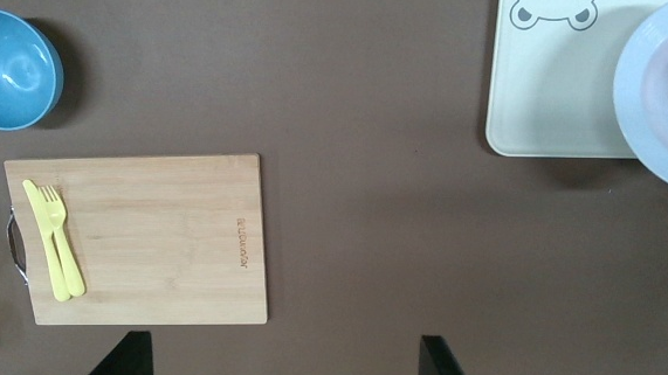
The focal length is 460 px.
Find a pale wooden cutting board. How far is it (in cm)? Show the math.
Pixel: (164, 230)
Opposite edges: (24, 243), (262, 239)
Span in pixels = √((262 - 24)² + (243 - 239)²) = 238 px
Real span ≈ 32.4 cm
Depth = focal length · real span / span in pixels = 460 · 32.4 / 238 = 62.6 cm
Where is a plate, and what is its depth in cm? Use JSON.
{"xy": [651, 73], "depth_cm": 51.8}
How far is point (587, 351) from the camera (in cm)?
64.7
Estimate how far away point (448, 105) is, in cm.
56.9
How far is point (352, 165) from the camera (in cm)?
58.9
